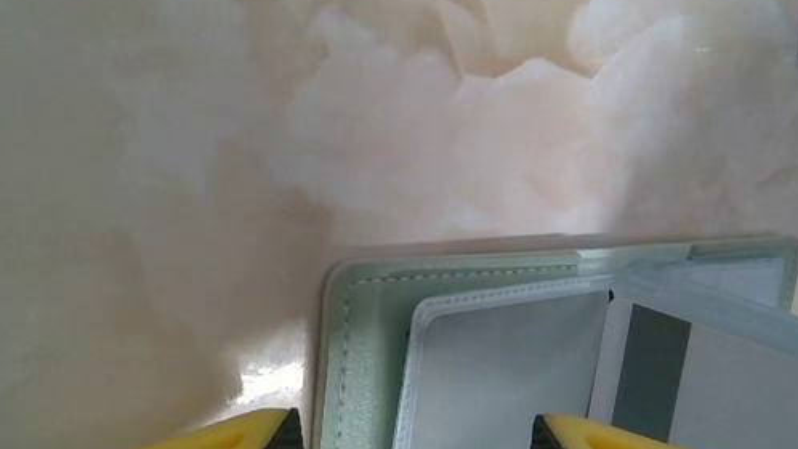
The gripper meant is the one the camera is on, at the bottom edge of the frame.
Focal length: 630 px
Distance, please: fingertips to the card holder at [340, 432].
26mm
